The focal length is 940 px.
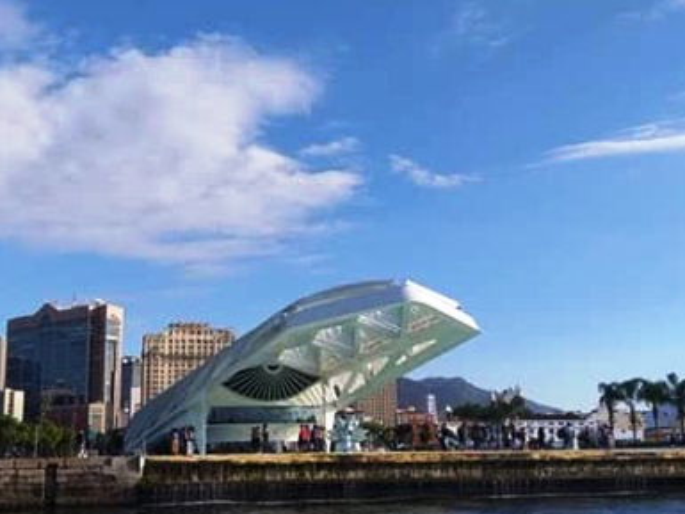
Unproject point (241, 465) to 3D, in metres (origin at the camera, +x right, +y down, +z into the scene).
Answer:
(-4.64, 9.54, 42.85)

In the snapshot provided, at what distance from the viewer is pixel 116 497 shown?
4135 centimetres

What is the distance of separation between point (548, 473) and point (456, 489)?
482cm

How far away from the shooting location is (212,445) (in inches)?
2480

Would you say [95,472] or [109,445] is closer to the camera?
[95,472]

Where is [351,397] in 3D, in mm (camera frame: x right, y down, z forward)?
(682, 11016, 73698)

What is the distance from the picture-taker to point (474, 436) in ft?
196

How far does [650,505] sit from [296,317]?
22059 millimetres

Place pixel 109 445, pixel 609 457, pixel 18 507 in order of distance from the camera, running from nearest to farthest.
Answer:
pixel 18 507
pixel 609 457
pixel 109 445

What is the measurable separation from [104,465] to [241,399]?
27.5 meters

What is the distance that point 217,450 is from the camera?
56.8m

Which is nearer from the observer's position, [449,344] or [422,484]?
[422,484]

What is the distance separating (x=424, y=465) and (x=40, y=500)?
700 inches

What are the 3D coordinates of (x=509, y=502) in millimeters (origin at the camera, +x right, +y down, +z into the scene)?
(7518, 11076, 42691)

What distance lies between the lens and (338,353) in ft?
203

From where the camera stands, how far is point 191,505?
41251mm

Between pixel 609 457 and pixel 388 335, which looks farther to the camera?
pixel 388 335

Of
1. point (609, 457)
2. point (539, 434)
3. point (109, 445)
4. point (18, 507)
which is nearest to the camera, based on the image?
point (18, 507)

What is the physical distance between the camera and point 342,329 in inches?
2307

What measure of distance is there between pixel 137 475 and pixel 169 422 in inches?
1001

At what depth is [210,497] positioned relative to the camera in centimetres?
4235

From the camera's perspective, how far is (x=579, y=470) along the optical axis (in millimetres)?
46931

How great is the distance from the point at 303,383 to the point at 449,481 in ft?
81.8
